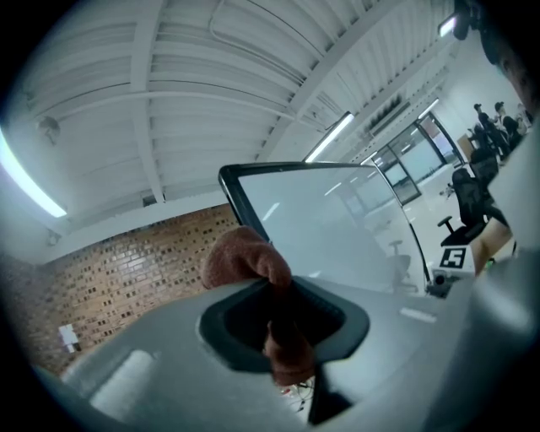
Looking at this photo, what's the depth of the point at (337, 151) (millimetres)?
approx. 2649 millimetres

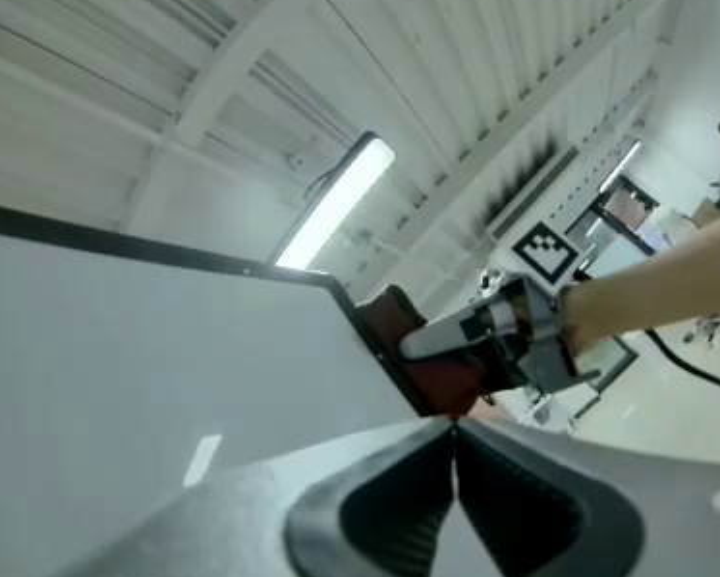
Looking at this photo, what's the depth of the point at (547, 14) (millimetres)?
approx. 1126 millimetres

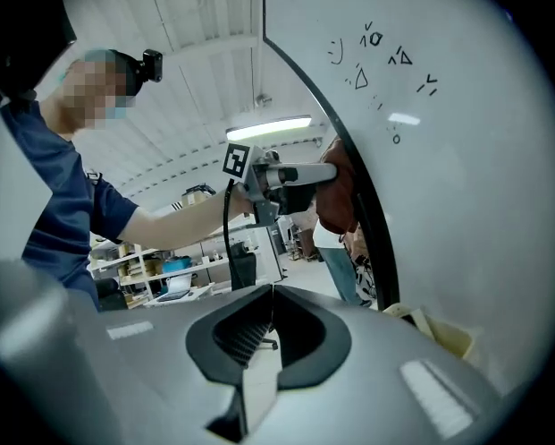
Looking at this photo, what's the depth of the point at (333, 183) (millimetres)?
approx. 182 millimetres

